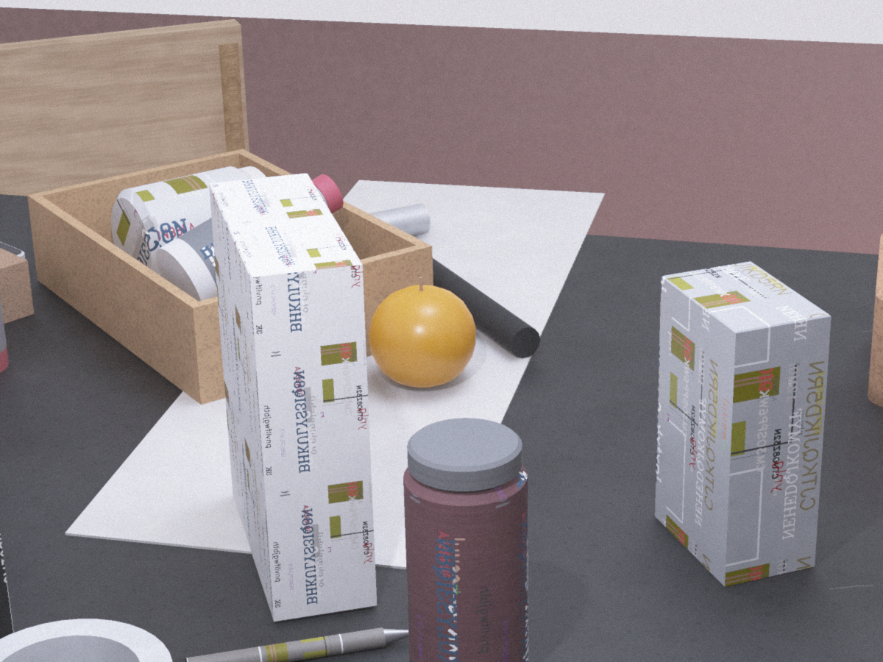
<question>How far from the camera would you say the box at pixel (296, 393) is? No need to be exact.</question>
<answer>100 cm.</answer>
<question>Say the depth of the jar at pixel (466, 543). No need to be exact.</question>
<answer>94 cm.</answer>
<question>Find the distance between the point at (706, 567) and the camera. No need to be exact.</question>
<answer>110 cm.</answer>
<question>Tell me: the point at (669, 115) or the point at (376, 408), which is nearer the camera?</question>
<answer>The point at (376, 408).</answer>
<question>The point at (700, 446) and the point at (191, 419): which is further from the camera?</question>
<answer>The point at (191, 419).</answer>
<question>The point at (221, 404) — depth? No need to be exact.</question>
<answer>132 cm.</answer>
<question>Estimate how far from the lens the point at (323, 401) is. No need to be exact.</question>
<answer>101 cm.</answer>
